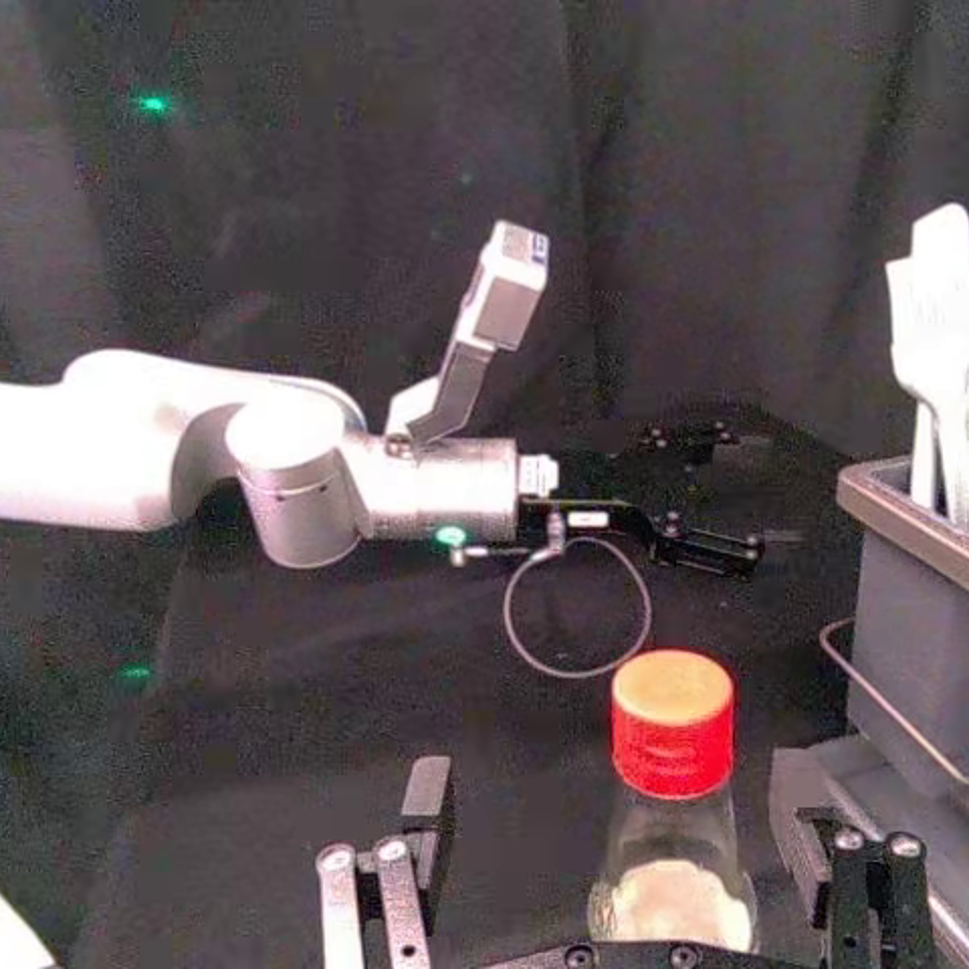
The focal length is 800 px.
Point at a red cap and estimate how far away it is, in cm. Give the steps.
Pixel: (673, 695)
Opposite edges: (673, 651), (673, 798)
Size in pixels = 798 − 651 = 147 px
Actual size ≈ 3.5 cm
Depth = focal length × actual size / size in pixels = 800 × 3.5 / 147 = 19.0 cm
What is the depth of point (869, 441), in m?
0.965
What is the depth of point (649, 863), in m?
0.197
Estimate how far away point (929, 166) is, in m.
0.825
